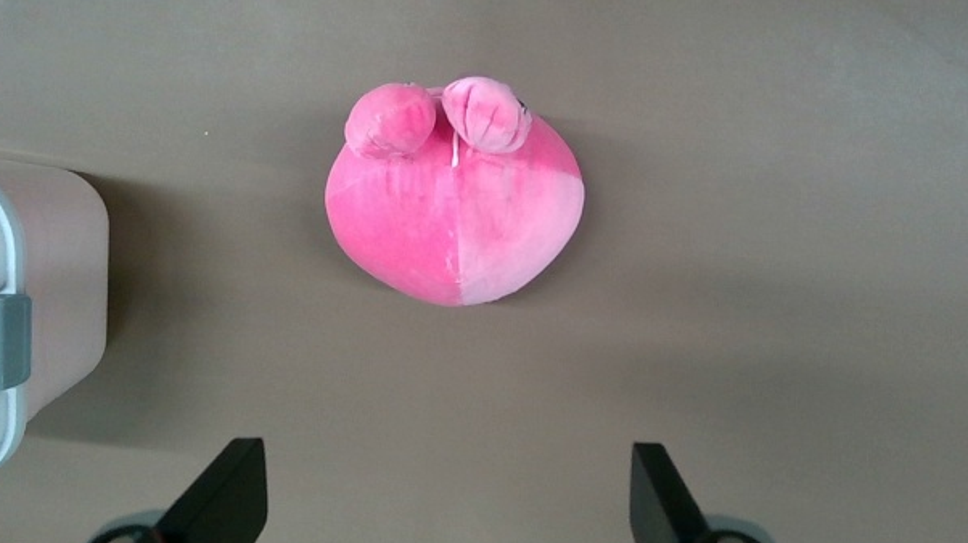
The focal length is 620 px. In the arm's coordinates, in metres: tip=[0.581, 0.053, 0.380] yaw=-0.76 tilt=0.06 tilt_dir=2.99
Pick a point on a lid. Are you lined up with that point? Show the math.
Lid: at (4, 309)
Spot straight below the gripper: (494, 263)
Offset right in the picture ≈ -0.315 m
Offset up in the picture ≈ -0.022 m
Picture right, in the arm's axes = (cos(yaw), sin(yaw)) = (cos(-0.76), sin(-0.76)) = (0.725, -0.689)
Picture up, in the arm's axes = (-sin(yaw), cos(yaw)) = (0.689, 0.725)
Move = offset right · picture right + offset up · picture up = -0.315 · (0.725, -0.689) + (-0.022) · (0.689, 0.725) = (-0.244, 0.201) m
Goal = tip + move = (0.581, 0.053) + (-0.244, 0.201) = (0.337, 0.254) m
Distance to move = √((-0.244)² + 0.201²) = 0.316 m
Lined up (within 0.02 m)? 0.316 ≥ 0.02, so no
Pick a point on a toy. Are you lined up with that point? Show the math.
Toy: at (454, 196)
Spot straight below the gripper: (494, 263)
Offset right in the picture ≈ -0.024 m
Offset up in the picture ≈ 0.047 m
Picture right, in the arm's axes = (cos(yaw), sin(yaw)) = (cos(-0.76), sin(-0.76)) = (0.725, -0.689)
Picture up, in the arm's axes = (-sin(yaw), cos(yaw)) = (0.689, 0.725)
Move = offset right · picture right + offset up · picture up = -0.024 · (0.725, -0.689) + 0.047 · (0.689, 0.725) = (0.015, 0.051) m
Goal = tip + move = (0.581, 0.053) + (0.015, 0.051) = (0.596, 0.104) m
Distance to move = √(0.015² + 0.051²) = 0.053 m
Lined up (within 0.02 m)? 0.053 ≥ 0.02, so no
